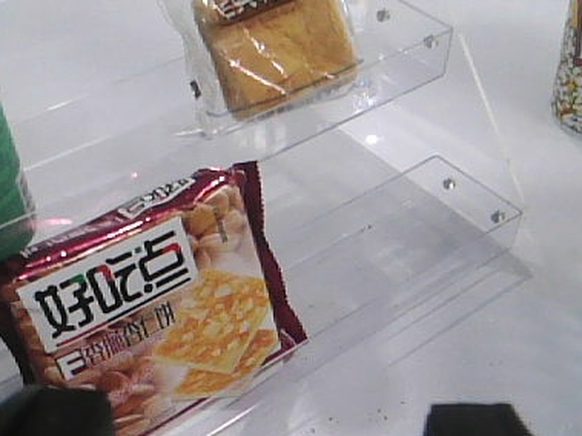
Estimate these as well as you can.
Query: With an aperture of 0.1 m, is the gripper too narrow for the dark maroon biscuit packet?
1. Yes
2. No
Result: 1
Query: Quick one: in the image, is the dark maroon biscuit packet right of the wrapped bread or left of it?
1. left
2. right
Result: 1
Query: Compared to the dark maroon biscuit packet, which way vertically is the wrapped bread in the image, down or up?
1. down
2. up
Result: 2
